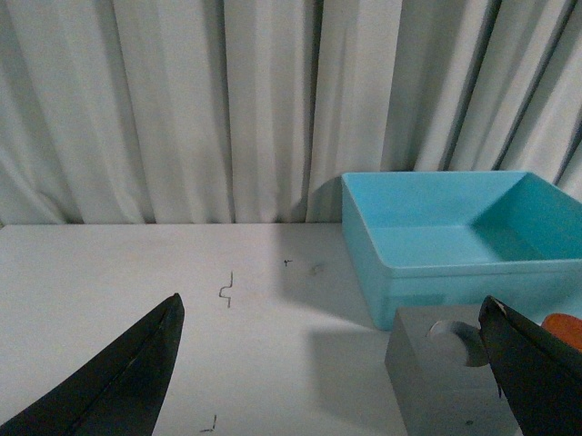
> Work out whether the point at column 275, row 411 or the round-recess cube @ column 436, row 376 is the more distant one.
The point at column 275, row 411
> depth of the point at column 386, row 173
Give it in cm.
56.9 centimeters
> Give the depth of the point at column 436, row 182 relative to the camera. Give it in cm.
58.2 centimeters
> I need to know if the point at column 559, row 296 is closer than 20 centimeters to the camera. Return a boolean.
False
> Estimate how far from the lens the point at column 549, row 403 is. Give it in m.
0.076 meters
